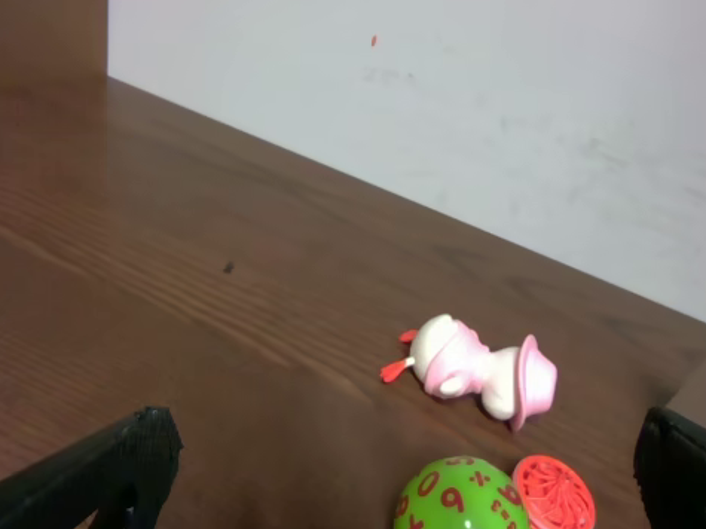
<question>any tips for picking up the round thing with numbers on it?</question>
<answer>grip gently so it doesn't roll</answer>
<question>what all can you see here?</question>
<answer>there's a pink and white figurine with a hat, a green ball with red numbers, a round red piece and two black gripper fingers on a brown wood surface.</answer>
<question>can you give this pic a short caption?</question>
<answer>small colorful toys on a wooden surface</answer>
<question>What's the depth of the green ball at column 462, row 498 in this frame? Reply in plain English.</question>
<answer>The green ball at column 462, row 498 is at a depth of 212 millimeters.</answer>
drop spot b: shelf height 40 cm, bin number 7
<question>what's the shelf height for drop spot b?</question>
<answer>the shelf height for drop spot b is 40 cm.</answer>
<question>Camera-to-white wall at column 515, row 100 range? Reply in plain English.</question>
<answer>As far as I can tell, the white wall at column 515, row 100 is 530 millimeters from the camera.</answer>
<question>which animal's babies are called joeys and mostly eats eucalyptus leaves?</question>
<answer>that's the koala.</answer>
